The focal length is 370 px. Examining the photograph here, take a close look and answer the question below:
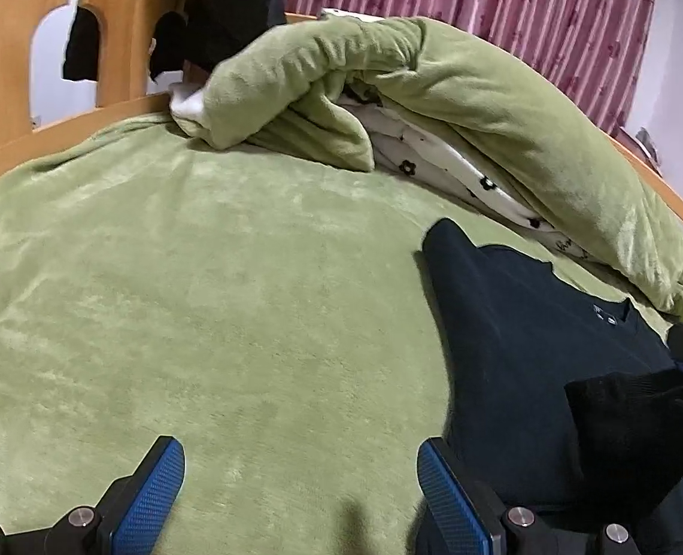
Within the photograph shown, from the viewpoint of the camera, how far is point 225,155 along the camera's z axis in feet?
1.49

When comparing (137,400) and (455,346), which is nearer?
(137,400)

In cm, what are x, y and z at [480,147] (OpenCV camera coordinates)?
(19.8, -19.0, 47.7)

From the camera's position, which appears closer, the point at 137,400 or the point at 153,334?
the point at 137,400

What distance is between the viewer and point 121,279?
220 mm

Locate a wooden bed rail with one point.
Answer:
[6,67]

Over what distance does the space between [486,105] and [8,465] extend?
0.58 m

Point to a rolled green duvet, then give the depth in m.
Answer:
(457, 85), 0.440 m

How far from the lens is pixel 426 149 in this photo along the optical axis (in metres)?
0.52

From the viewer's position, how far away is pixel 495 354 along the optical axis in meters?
0.23

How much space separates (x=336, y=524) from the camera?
0.428ft

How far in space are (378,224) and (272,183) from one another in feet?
0.42

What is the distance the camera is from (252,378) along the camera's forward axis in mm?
186

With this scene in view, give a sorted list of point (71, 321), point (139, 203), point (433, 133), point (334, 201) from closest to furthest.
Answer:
point (71, 321) < point (139, 203) < point (334, 201) < point (433, 133)

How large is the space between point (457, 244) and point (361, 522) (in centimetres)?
23.9

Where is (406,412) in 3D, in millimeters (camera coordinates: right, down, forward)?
(37, 73, 192)

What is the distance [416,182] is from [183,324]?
44.5 centimetres

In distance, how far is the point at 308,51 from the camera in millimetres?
398

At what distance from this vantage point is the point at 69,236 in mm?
241
